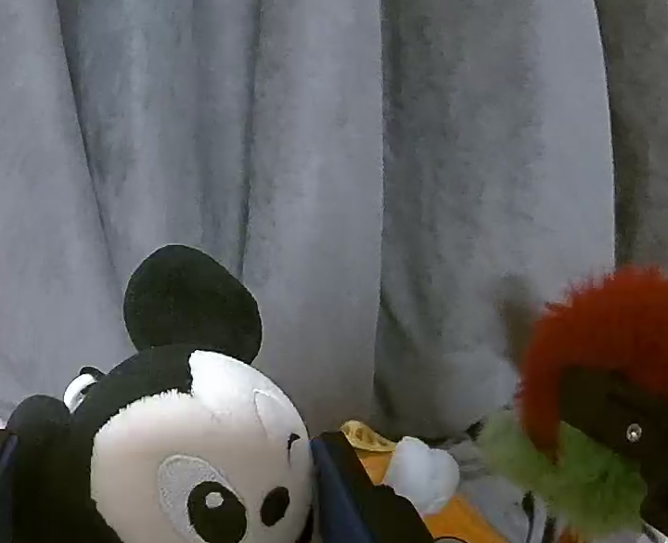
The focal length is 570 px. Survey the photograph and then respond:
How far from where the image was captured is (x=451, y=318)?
453 mm

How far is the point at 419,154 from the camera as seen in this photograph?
1.439ft

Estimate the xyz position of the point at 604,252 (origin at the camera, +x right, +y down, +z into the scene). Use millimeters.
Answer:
(209, -16, 401)

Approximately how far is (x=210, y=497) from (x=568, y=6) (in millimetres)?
393

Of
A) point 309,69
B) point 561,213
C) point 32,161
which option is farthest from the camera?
point 561,213

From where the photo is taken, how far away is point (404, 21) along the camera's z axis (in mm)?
416

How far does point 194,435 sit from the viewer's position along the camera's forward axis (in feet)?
0.306

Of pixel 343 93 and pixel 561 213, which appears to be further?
pixel 561 213

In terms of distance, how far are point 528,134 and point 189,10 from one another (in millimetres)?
242

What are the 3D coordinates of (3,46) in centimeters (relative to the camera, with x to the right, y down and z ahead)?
(-18.1, -13.4, 27.0)

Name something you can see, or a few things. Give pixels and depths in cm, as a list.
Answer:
- mouse plush (210,519): 8.9 cm

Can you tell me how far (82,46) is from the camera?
309 millimetres

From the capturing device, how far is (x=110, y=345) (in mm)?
359

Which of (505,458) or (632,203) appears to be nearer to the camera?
(505,458)

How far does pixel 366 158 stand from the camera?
36.8cm

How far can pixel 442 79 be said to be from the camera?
405 mm

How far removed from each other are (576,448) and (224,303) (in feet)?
0.348

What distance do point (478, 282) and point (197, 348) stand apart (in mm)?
345
